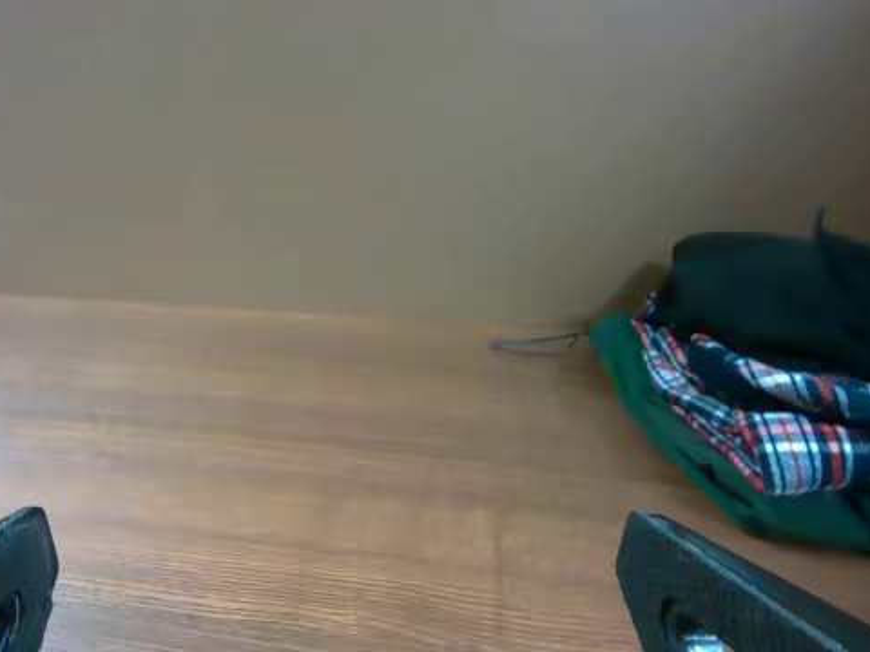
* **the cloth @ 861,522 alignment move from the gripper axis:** 28.7cm to the right / 16.8cm down
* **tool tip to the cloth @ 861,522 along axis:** 18.4cm
